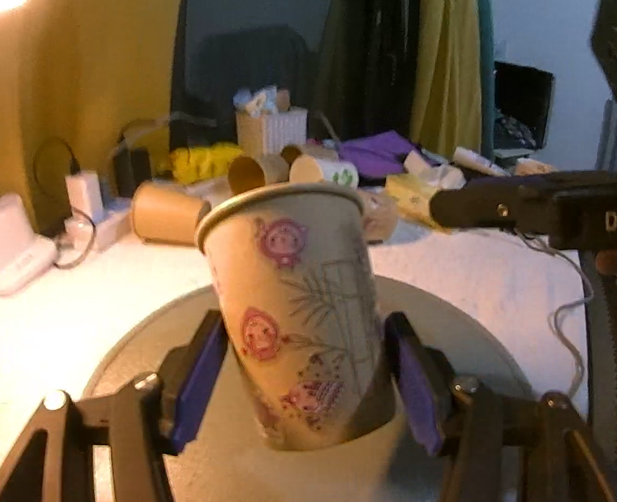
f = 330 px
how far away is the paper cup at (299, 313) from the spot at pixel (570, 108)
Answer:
I get 244.3cm.
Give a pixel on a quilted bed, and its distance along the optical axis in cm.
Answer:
I don't see a quilted bed.
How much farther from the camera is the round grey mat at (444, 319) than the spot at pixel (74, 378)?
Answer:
That's about 8.5cm.
